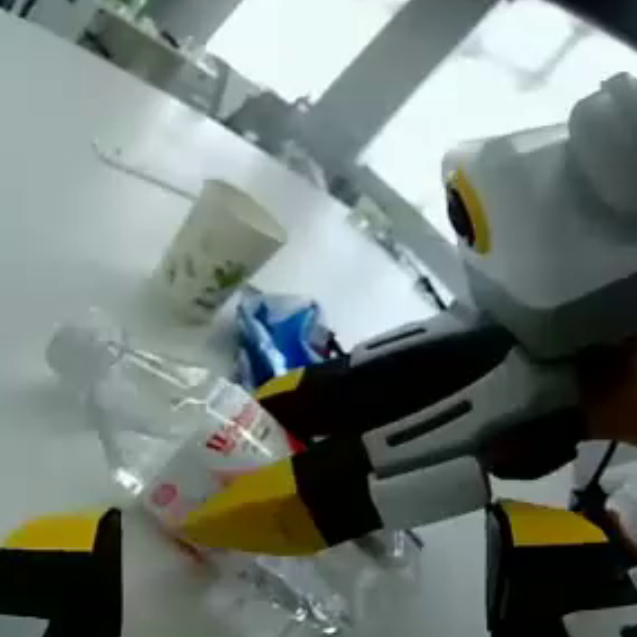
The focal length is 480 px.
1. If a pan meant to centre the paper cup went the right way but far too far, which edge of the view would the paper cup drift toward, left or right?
right
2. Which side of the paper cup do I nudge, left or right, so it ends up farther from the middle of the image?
right
